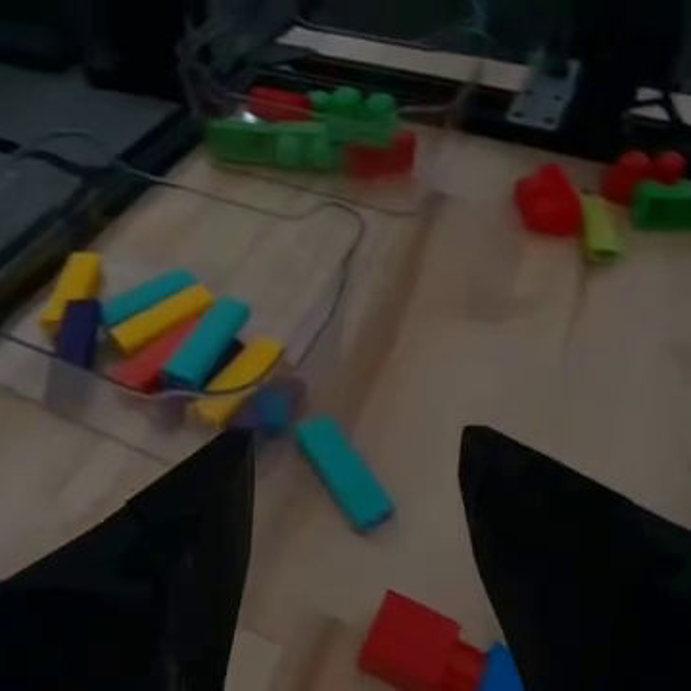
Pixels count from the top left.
direction to move the red block at (544,194) to reach the blue block at (356,490), left or right: left
To place the blue block at (356,490) at the chunky green block at (672,208), the robot would have to move it horizontally to the right in the image.
Carrying the yellow block at (139,329) to the red block at (544,194) means a horizontal move to the right in the frame.
the depth move for the blue block at (356,490) to reach the red block at (544,194), relative to the camera, is farther
Pushing the blue block at (356,490) to the chunky green block at (672,208) moves it, in depth from the camera, farther
the on-screen vertical direction for getting the blue block at (356,490) to the red block at (544,194) is up
